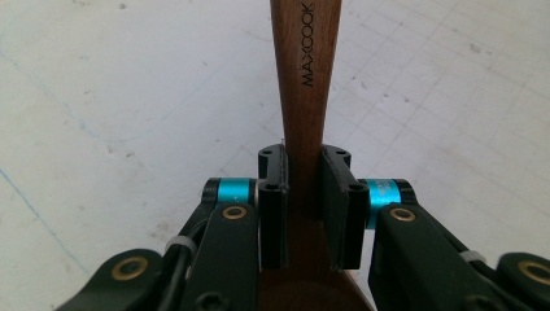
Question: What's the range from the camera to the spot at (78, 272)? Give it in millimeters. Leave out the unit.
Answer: 153

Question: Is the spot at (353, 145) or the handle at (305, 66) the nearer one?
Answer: handle at (305, 66)

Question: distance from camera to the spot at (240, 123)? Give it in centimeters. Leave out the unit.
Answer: 18.8

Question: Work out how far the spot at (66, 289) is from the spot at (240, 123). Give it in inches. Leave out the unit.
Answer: 5.3

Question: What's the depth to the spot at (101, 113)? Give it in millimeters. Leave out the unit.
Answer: 195

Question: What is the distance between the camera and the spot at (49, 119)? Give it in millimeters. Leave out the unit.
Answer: 194

